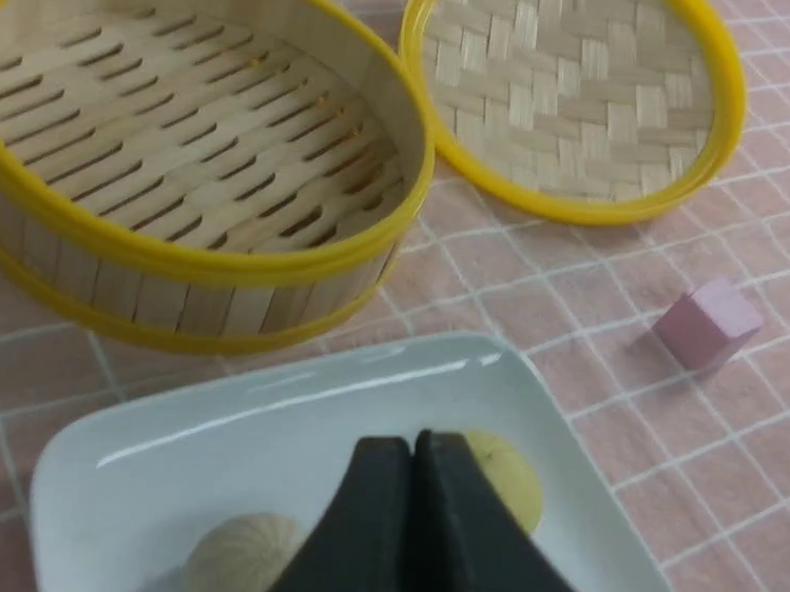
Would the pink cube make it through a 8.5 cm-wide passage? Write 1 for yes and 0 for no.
1
